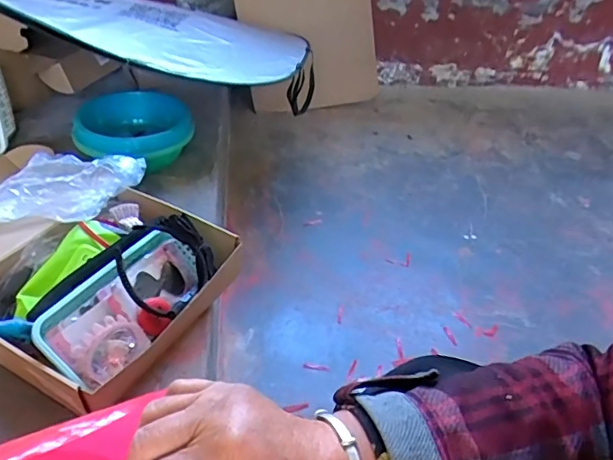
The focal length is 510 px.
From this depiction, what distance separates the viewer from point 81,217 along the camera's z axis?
82.6cm

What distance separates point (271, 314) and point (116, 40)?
26.18 inches

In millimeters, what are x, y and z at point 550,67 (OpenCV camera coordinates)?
(911, -605, 1918)

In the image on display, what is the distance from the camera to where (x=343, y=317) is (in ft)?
3.48

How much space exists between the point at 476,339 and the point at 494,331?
46mm

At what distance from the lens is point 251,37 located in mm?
1380

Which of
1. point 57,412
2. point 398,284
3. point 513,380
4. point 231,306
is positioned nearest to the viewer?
point 513,380

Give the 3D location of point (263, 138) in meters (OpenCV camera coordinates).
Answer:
(-0.144, -0.310, 1.739)

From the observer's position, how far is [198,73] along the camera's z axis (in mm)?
1076

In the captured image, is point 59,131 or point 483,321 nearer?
point 483,321

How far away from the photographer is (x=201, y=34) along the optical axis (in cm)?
127.9

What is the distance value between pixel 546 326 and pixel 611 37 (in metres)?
1.27

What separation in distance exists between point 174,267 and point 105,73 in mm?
736

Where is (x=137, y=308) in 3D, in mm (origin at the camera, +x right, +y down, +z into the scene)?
(-233, 108, 708)

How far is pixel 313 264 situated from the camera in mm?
1186

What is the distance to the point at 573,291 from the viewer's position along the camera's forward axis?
117.0cm

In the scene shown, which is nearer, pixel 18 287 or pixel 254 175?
pixel 18 287

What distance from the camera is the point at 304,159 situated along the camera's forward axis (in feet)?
5.22

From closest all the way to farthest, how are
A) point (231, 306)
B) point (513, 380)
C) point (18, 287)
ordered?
point (513, 380)
point (18, 287)
point (231, 306)

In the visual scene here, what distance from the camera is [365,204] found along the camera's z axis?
1.39m

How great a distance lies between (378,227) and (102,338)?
804mm

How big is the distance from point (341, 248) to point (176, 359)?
57.1 cm

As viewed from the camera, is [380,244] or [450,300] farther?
[380,244]
